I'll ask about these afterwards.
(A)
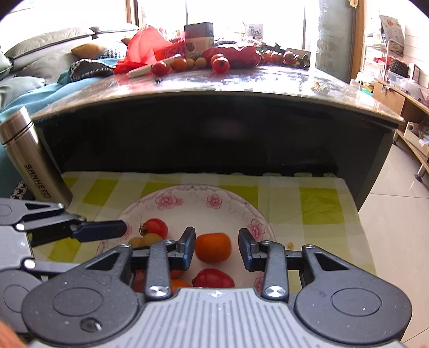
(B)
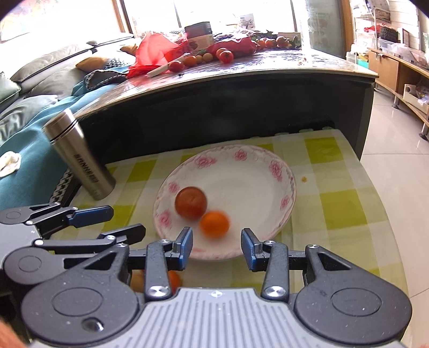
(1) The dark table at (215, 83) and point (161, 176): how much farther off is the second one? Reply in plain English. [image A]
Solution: Roughly 8 centimeters farther from the camera.
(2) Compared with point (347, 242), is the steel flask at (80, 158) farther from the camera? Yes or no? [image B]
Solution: Yes.
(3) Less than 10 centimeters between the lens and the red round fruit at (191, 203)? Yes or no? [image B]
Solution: No.
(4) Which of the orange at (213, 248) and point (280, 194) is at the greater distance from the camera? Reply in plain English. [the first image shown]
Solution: Point (280, 194) is the more distant one.
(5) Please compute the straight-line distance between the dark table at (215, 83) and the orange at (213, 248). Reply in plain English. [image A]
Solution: Straight line: 19 centimeters.
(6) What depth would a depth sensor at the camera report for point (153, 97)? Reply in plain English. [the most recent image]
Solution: I'd estimate 30 centimeters.
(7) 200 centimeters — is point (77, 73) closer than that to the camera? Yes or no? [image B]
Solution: Yes.
